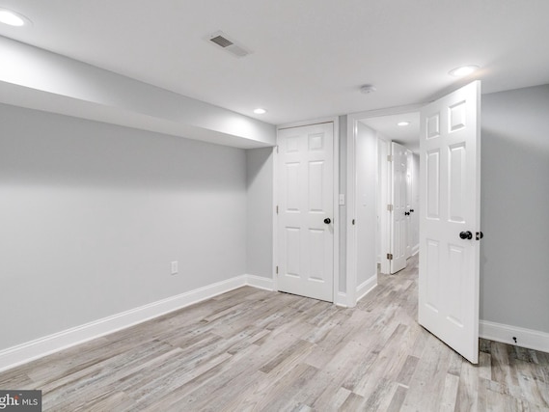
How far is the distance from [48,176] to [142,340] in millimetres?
1587

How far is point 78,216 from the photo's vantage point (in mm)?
2696

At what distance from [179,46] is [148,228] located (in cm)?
192

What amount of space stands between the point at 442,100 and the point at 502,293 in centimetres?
177

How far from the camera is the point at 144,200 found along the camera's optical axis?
320 cm

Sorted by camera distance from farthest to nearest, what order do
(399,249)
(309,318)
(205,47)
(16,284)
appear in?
(399,249)
(309,318)
(16,284)
(205,47)

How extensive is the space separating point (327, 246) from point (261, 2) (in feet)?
9.02

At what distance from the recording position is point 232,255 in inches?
165

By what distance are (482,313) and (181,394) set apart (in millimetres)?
2612

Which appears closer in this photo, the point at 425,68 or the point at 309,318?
the point at 425,68

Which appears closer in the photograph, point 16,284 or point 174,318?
point 16,284

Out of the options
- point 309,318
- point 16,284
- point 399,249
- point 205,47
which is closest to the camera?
point 205,47

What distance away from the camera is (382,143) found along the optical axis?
475 cm

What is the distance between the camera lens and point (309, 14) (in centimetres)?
159

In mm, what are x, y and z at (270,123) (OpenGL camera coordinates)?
(-46, 1069, -3931)

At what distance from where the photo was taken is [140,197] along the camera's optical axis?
316 centimetres

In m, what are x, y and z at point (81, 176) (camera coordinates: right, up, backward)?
(-1.68, 0.26, -2.71)

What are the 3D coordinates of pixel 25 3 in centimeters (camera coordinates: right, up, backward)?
(-123, 100, -154)

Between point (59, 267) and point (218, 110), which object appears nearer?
point (59, 267)

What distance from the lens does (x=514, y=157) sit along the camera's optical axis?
256 centimetres

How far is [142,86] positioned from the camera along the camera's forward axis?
2545mm

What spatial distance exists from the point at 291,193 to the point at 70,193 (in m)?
2.38

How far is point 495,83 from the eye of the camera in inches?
96.3
